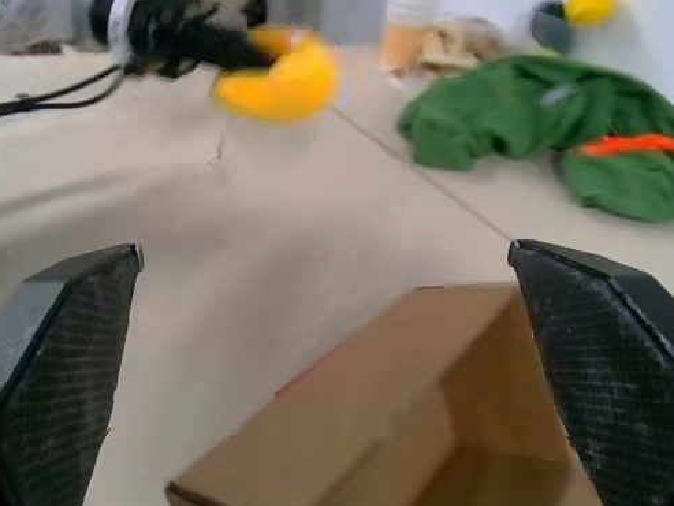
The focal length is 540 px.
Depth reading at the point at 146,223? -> 15.4 inches
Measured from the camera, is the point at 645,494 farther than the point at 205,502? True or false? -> false
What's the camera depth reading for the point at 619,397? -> 2.9 inches
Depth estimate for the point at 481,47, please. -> 31.3 inches
